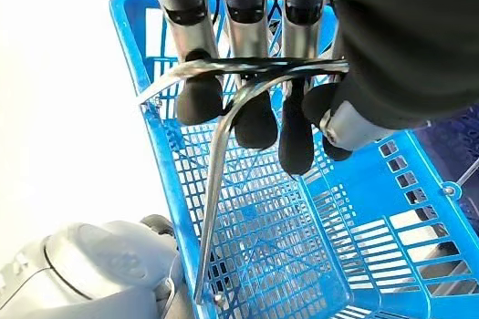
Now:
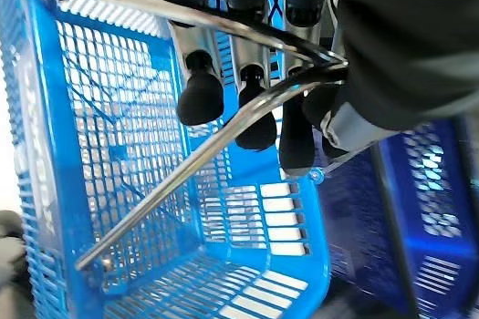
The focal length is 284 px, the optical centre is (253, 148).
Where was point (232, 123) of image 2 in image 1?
moved
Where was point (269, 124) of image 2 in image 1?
on the gripper
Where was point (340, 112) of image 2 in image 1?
on the gripper
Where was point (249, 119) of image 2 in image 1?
moved
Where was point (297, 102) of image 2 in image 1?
on the gripper
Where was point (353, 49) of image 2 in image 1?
on the gripper
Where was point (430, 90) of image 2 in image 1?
on the gripper
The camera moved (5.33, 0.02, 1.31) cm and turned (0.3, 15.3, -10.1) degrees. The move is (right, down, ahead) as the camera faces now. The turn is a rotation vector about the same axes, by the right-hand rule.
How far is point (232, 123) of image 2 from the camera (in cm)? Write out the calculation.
Same point in image 1: it moved, so can't triangulate
Depth by eye ≈ 10.4 cm
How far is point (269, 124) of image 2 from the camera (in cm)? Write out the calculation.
Same point in image 1: it moves with the camera, so can't triangulate
Depth by eye ≈ 13.2 cm
